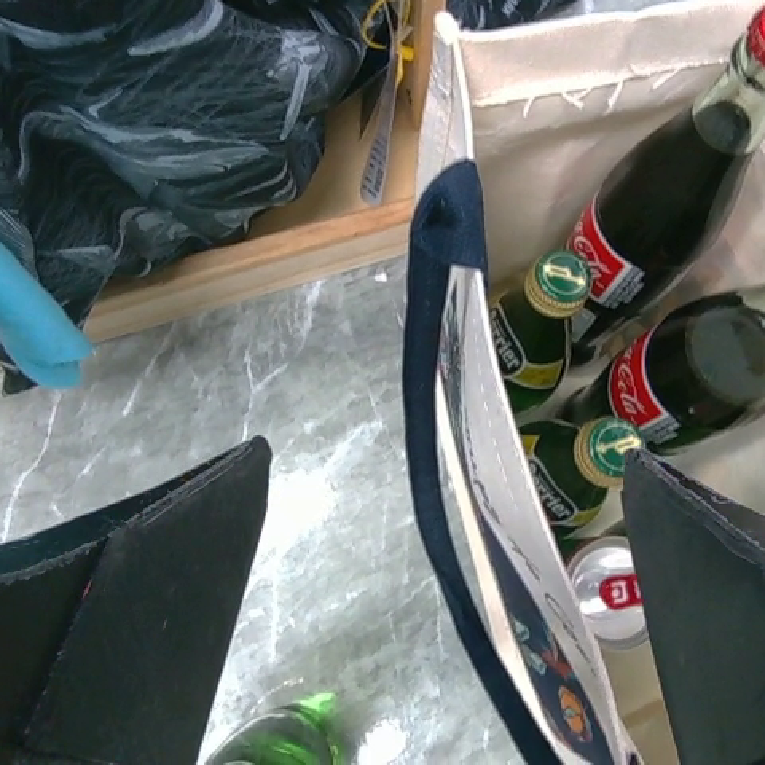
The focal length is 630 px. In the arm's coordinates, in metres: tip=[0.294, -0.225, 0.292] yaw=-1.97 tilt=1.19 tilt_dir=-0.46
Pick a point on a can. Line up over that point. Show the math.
Can: at (601, 569)
Spot straight below the gripper: (393, 539)
Offset right in the image ≈ 0.092 m
Offset up in the image ≈ -0.021 m
Image right, in the arm's axes = (cos(yaw), sin(yaw)) = (cos(-1.97), sin(-1.97)) = (-0.389, -0.921)
Image up, in the arm's axes = (-sin(yaw), cos(yaw)) = (0.921, -0.389)
Move = offset right × image right + offset up × image up = 0.092 × (-0.389, -0.921) + (-0.021) × (0.921, -0.389) = (-0.055, -0.077) m
Goal = tip + move = (0.294, -0.225) + (-0.055, -0.077) = (0.239, -0.302) m
Length of the move = √((-0.055)² + (-0.077)²) = 0.095 m
Lined up to begin with (within 0.02 m)? 0.095 ≥ 0.02, so no
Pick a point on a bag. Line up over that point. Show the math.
Bag: at (526, 123)
Spot straight below the gripper: (393, 539)
Offset right in the image ≈ 0.036 m
Offset up in the image ≈ 0.149 m
Image right, in the arm's axes = (cos(yaw), sin(yaw)) = (cos(-1.97), sin(-1.97)) = (-0.389, -0.921)
Image up, in the arm's axes = (-sin(yaw), cos(yaw)) = (0.921, -0.389)
Move = offset right × image right + offset up × image up = 0.036 × (-0.389, -0.921) + 0.149 × (0.921, -0.389) = (0.123, -0.091) m
Goal = tip + move = (0.294, -0.225) + (0.123, -0.091) = (0.417, -0.316) m
Length of the move = √(0.123² + (-0.091)²) = 0.153 m
Lined up to begin with (within 0.02 m)? 0.153 ≥ 0.02, so no
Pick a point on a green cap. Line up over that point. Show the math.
Green cap: at (558, 282)
Spot straight below the gripper: (393, 539)
Offset right in the image ≈ 0.057 m
Offset up in the image ≈ 0.096 m
Image right, in the arm's axes = (cos(yaw), sin(yaw)) = (cos(-1.97), sin(-1.97)) = (-0.389, -0.921)
Image up, in the arm's axes = (-sin(yaw), cos(yaw)) = (0.921, -0.389)
Move = offset right × image right + offset up × image up = 0.057 × (-0.389, -0.921) + 0.096 × (0.921, -0.389) = (0.066, -0.090) m
Goal = tip + move = (0.294, -0.225) + (0.066, -0.090) = (0.360, -0.315) m
Length of the move = √(0.066² + (-0.090)²) = 0.112 m
Lined up to begin with (within 0.02 m)? 0.112 ≥ 0.02, so no
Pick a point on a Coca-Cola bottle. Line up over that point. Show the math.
Coca-Cola bottle: at (660, 206)
Spot straight below the gripper: (393, 539)
Offset right in the image ≈ 0.098 m
Offset up in the image ≈ 0.127 m
Image right, in the arm's axes = (cos(yaw), sin(yaw)) = (cos(-1.97), sin(-1.97)) = (-0.389, -0.921)
Image up, in the arm's axes = (-sin(yaw), cos(yaw)) = (0.921, -0.389)
Move = offset right × image right + offset up × image up = 0.098 × (-0.389, -0.921) + 0.127 × (0.921, -0.389) = (0.079, -0.140) m
Goal = tip + move = (0.294, -0.225) + (0.079, -0.140) = (0.373, -0.365) m
Length of the move = √(0.079² + (-0.140)²) = 0.161 m
Lined up to begin with (within 0.02 m)? 0.161 ≥ 0.02, so no
